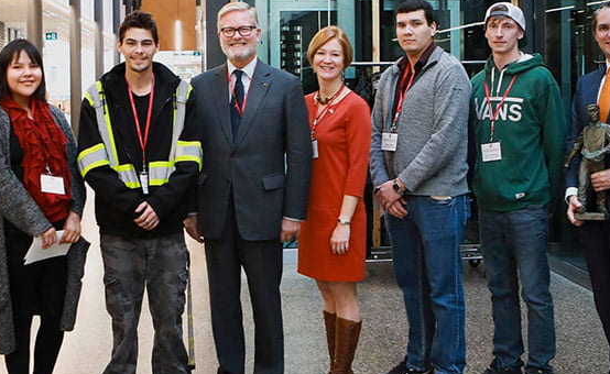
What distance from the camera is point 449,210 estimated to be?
3626 mm

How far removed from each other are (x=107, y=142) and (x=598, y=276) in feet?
6.73

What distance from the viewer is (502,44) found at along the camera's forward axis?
3.64 metres

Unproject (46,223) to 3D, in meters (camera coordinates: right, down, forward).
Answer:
(-0.96, 0.14, 3.10)

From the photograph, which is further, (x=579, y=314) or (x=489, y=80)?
(x=579, y=314)

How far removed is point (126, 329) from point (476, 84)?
6.13ft

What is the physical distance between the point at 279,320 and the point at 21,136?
1296mm

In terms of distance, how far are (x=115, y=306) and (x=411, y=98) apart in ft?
4.98

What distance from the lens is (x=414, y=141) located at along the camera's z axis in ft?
12.0

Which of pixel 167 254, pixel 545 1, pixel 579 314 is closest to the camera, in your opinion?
pixel 167 254

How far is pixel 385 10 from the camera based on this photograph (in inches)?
287

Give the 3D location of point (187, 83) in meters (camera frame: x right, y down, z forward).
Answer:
(-0.47, -0.42, 3.40)

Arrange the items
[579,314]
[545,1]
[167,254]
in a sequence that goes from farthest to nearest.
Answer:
[545,1] → [579,314] → [167,254]

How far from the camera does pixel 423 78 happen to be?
3644mm

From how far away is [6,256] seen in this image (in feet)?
10.3

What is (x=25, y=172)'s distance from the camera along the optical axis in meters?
3.12

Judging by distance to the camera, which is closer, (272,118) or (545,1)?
(272,118)

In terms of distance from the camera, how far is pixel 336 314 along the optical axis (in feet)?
12.1

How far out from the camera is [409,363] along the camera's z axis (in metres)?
3.92

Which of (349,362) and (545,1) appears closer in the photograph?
(349,362)

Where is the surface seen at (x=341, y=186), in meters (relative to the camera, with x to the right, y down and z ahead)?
(0.15, 0.00, 3.53)

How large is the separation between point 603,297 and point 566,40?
12.8 ft

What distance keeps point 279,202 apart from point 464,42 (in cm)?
435
